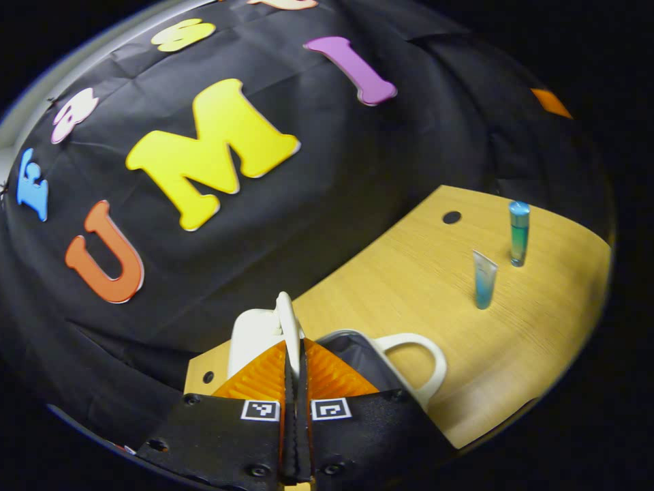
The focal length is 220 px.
The real-world distance between pixel [332, 137] and pixel [465, 144] is approximately 483 millimeters.
The real-world distance between pixel [466, 224] and pixel [430, 319] is approximately 292 millimeters.
The real-world distance between pixel [319, 177] and pixel [376, 260] is approximately 274 millimeters.
Measured from the camera, the closer of pixel [332, 137] and pixel [465, 144] is pixel [332, 137].
The camera sees pixel [430, 319] at a depth of 347 millimeters.
Along the camera's viewing axis, pixel [326, 296] is 540 millimeters out.
The camera's distance to pixel [319, 177] comes out to 489 millimeters.
Pixel [466, 224] has a depth from the camera of 468 millimeters.
